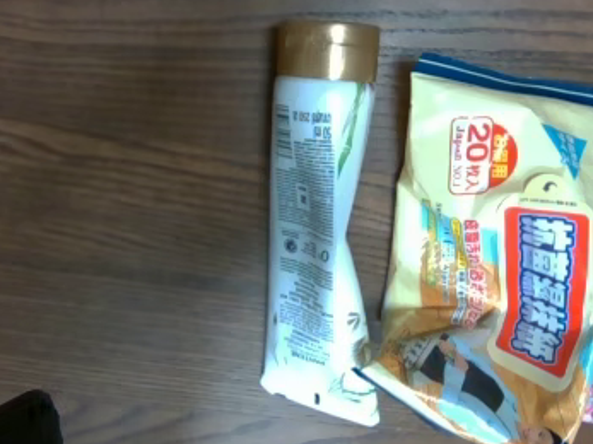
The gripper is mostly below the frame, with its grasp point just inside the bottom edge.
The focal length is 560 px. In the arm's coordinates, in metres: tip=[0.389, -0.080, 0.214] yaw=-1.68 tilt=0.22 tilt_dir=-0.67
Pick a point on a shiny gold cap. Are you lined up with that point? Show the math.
Shiny gold cap: at (327, 50)
Where the gripper would land: (295, 199)
Gap right in the picture ≈ 0.015 m
Gap up in the picture ≈ 0.068 m
Picture right, in the arm's axes = (cos(yaw), sin(yaw)) = (cos(-1.68), sin(-1.68)) = (-0.109, -0.994)
Picture up, in the arm's axes = (-sin(yaw), cos(yaw)) = (0.994, -0.109)
Move = gap right * picture right + gap up * picture up = 0.015 * (-0.109, -0.994) + 0.068 * (0.994, -0.109) = (0.066, -0.022) m
Target = tip + move = (0.389, -0.080) + (0.066, -0.022) = (0.455, -0.102) m
Length of the move = sqrt(0.066^2 + (-0.022)^2) = 0.070 m
Lined up (within 0.02 m)? 0.070 >= 0.02, so no
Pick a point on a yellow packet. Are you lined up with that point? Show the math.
Yellow packet: at (508, 185)
Where the gripper would land: (295, 199)
Gap right in the picture ≈ 0.106 m
Gap up in the picture ≈ 0.006 m
Picture right, in the arm's axes = (cos(yaw), sin(yaw)) = (cos(-1.68), sin(-1.68)) = (-0.109, -0.994)
Picture up, in the arm's axes = (-sin(yaw), cos(yaw)) = (0.994, -0.109)
Move = gap right * picture right + gap up * picture up = 0.106 * (-0.109, -0.994) + 0.006 * (0.994, -0.109) = (-0.006, -0.106) m
Target = tip + move = (0.389, -0.080) + (-0.006, -0.106) = (0.383, -0.186) m
Length of the move = sqrt((-0.006)^2 + (-0.106)^2) = 0.106 m
Lined up (within 0.02 m)? 0.106 >= 0.02, so no
